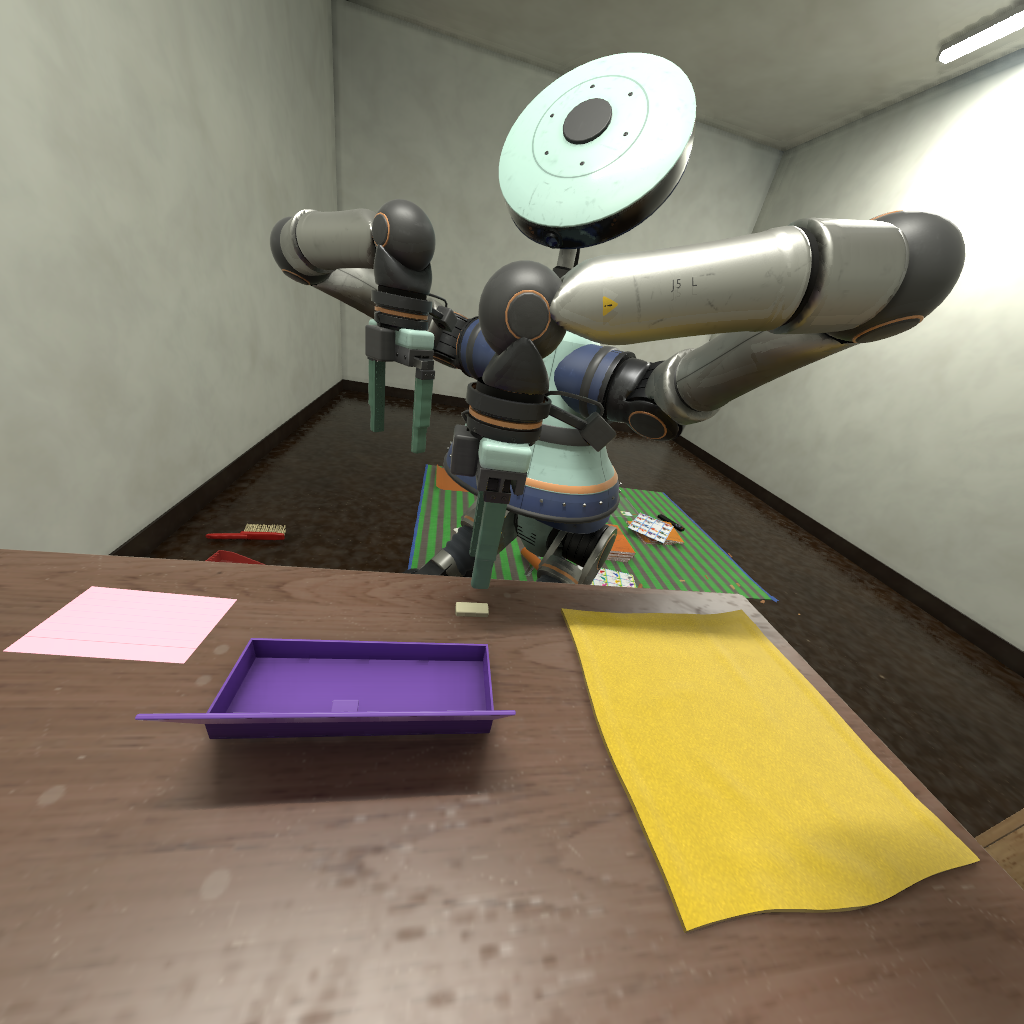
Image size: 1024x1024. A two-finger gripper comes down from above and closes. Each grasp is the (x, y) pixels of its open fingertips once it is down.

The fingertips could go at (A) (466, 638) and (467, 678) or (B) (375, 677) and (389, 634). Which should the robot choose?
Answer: B

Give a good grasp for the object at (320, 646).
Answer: [[360, 676], [371, 634]]

